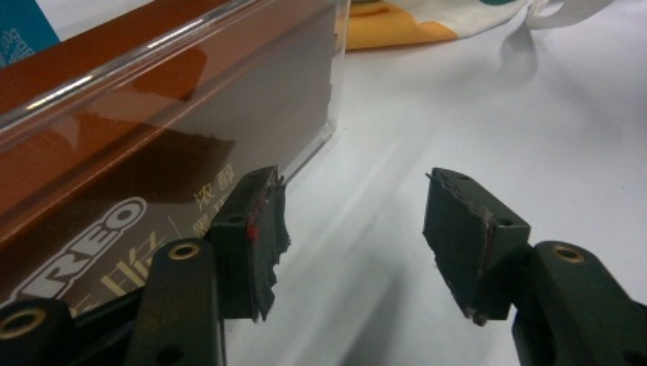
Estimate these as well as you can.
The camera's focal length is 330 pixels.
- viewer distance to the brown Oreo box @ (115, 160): 0.067 meters
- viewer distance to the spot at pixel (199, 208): 0.096 meters
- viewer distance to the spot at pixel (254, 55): 0.089 meters
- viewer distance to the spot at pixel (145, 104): 0.068 meters
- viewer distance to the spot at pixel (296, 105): 0.121 meters
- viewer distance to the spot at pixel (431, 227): 0.095 meters
